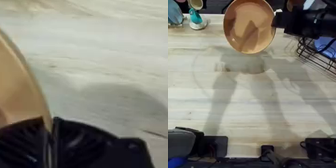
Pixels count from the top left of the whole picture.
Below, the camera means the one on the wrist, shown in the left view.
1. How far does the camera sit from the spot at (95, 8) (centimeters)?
Looks like 49.2 cm.
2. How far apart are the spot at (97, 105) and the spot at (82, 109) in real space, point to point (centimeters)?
Around 2.1 cm, point to point.
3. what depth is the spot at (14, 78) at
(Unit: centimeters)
Close to 21.1 cm.
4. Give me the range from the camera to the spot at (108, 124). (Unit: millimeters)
That's 427 mm.
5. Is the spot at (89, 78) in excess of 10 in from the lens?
yes
